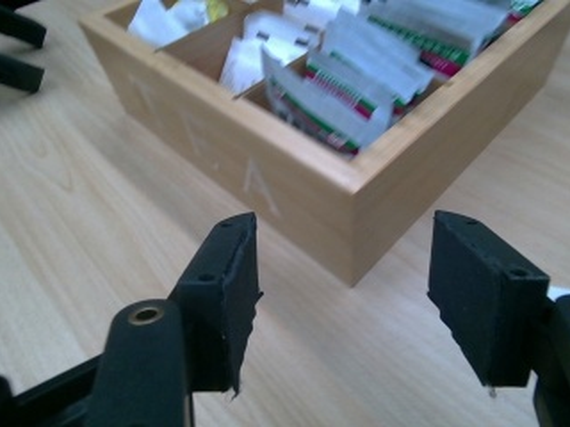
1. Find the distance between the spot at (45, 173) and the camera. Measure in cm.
28 centimeters
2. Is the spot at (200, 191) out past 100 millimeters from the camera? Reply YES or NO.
YES
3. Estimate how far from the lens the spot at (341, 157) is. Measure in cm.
15 centimeters
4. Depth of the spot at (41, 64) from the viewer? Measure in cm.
37 centimeters
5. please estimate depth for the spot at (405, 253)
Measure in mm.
206 millimeters
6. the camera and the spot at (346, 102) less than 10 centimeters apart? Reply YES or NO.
NO
